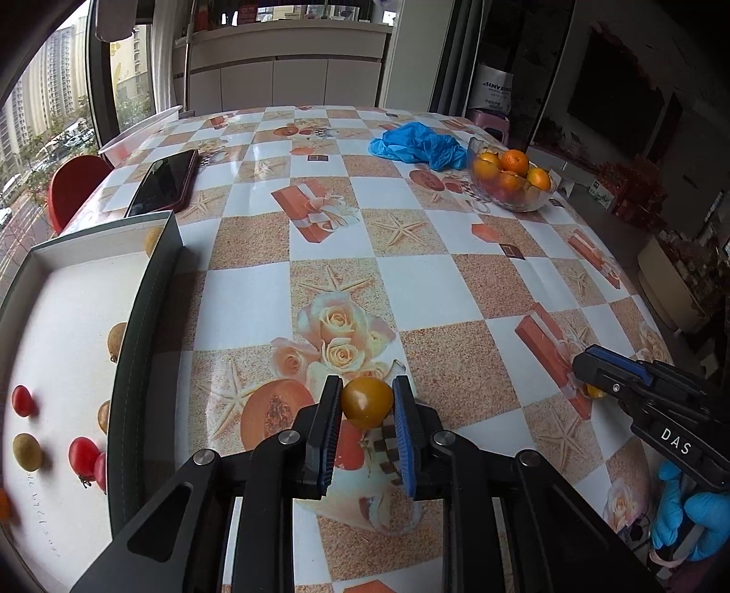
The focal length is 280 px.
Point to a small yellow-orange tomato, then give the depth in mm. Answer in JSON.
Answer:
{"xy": [367, 402], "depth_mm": 109}

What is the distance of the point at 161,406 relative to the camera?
12.0cm

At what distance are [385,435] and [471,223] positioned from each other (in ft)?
0.720

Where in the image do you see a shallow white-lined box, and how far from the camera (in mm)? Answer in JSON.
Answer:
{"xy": [136, 329], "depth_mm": 115}

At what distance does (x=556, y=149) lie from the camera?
6.076 ft

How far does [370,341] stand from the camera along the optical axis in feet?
0.545

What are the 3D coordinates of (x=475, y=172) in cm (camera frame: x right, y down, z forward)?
(12.7, -16.5, 28.6)

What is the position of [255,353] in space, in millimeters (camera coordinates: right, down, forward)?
(-64, 24, 150)

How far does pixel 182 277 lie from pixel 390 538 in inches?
8.30

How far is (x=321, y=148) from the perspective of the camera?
330mm

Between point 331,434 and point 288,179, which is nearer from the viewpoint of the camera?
point 331,434

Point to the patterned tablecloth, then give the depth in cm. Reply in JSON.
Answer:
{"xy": [410, 273], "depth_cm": 20.4}

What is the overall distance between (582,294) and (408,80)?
4.833ft

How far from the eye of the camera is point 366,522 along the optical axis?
0.105 meters

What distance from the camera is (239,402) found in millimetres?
132

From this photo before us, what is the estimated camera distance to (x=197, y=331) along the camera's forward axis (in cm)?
15.2

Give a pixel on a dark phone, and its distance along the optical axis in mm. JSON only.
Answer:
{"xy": [164, 182], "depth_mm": 239}

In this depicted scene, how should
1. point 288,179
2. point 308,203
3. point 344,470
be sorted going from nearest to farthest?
point 344,470
point 308,203
point 288,179

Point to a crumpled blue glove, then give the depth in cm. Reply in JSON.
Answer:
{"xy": [418, 146], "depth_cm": 31.7}

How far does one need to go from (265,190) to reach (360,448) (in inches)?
9.66

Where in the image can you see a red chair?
(75, 187)

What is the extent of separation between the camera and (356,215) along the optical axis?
239mm

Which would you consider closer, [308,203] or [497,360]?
[497,360]
